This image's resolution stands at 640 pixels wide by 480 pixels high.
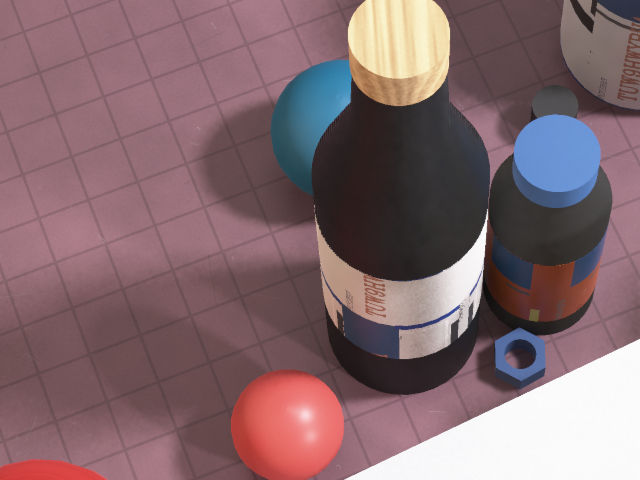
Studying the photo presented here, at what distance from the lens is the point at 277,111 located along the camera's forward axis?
804mm

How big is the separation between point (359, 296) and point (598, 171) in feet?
0.32

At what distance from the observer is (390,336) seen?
2.432 feet

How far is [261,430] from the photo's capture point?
753mm

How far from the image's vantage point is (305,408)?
0.75 metres

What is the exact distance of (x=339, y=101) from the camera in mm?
787

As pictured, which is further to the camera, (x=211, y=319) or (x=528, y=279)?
(x=211, y=319)

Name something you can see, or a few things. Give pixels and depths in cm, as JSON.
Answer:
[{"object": "ball", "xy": [287, 425], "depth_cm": 75.1}]

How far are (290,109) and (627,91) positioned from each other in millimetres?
139

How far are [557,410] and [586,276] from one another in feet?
1.21

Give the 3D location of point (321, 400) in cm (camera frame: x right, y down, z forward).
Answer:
(0.1, 6.0, 75.9)

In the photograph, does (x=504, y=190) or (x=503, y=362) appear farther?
(x=503, y=362)

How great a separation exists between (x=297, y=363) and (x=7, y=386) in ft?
0.38

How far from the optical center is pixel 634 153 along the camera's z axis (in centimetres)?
83.6

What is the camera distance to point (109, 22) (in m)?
0.87

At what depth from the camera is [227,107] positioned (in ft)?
2.80

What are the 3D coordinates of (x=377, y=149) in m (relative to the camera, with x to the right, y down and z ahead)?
(0.018, -0.028, 0.638)
